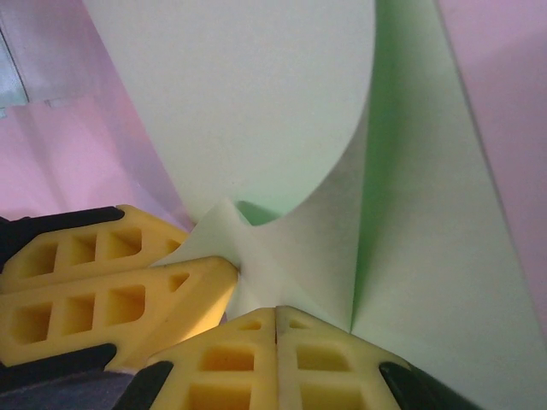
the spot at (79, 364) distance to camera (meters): 0.08
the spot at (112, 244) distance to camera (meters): 0.10
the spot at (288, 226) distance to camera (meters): 0.07
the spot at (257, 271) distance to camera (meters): 0.09
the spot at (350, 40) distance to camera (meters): 0.05
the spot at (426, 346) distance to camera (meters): 0.06
